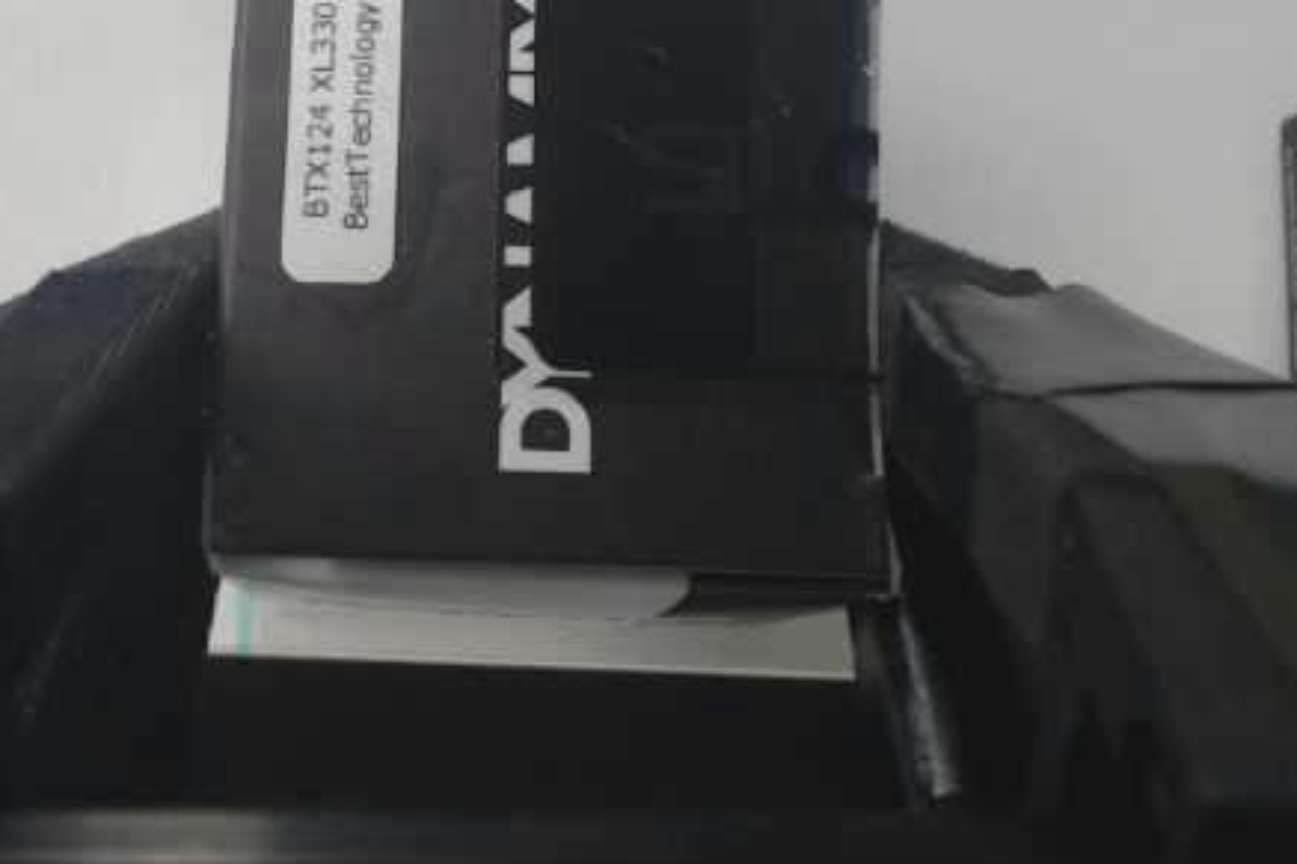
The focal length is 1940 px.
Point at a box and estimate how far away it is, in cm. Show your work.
Position in the image: (553, 218)
Edge pixels: (228, 168), (875, 201)
Apparent size = sqrt((875 - 228)^2 + (201 - 168)^2) = 648 px
Actual size: about 4.3 cm
Depth = focal length * actual size / apparent size = 1940 * 4.3 / 648 = 12.9 cm
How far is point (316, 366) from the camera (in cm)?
12.7
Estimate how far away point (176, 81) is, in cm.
21.5
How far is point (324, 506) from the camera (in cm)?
12.4
